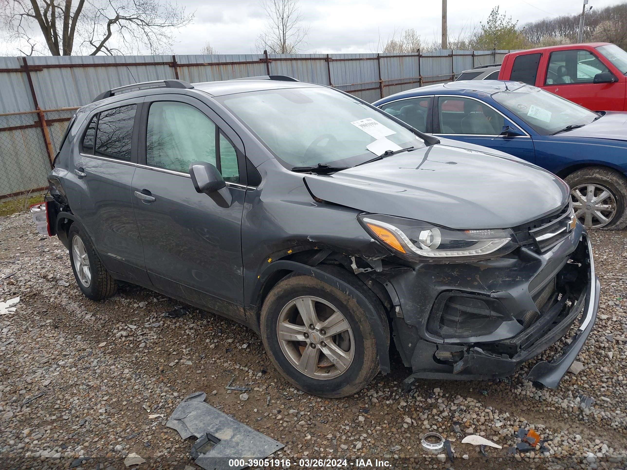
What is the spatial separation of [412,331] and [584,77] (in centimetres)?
696

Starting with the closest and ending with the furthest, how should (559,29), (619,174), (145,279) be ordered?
(145,279) < (619,174) < (559,29)

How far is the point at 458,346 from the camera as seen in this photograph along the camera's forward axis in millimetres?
2348

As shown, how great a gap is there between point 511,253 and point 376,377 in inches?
46.5

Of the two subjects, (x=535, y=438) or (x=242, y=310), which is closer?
(x=535, y=438)

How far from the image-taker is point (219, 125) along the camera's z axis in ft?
10.0

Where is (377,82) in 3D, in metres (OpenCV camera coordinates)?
(2.39, -5.65, 17.80)

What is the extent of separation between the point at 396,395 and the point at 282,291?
920 mm

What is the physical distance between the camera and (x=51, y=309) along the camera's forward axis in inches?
182

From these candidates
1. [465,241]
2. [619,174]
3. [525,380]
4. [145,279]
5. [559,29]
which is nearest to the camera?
[465,241]

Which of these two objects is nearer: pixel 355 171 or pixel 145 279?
pixel 355 171

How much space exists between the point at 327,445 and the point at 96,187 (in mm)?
2740

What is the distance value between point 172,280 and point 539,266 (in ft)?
7.95

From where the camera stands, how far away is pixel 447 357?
239cm

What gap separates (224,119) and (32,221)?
6736mm

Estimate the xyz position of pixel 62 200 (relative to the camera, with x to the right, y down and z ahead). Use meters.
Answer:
(-2.35, -0.32, 4.49)

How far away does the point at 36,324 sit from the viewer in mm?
4336

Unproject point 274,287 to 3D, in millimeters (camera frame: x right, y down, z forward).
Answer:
(-229, 308, 2834)

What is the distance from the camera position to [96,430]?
2.82 m

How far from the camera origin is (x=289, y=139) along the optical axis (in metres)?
3.07

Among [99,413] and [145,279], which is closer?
[99,413]

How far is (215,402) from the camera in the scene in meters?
2.97

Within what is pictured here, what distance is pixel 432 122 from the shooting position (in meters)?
6.07
